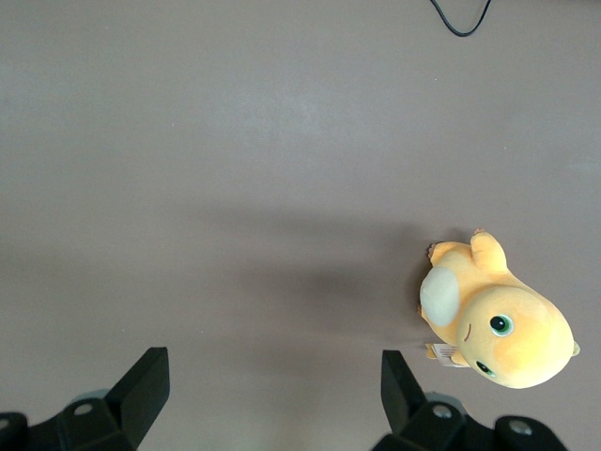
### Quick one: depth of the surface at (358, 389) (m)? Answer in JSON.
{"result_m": 0.644}

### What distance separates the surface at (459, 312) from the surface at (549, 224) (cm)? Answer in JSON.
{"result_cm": 23.4}

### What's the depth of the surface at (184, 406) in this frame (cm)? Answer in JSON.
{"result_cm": 64.6}

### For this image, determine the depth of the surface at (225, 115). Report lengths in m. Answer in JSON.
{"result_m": 0.548}

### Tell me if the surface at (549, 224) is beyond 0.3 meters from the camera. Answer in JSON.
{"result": true}

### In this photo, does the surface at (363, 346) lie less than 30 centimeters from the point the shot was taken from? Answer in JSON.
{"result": false}

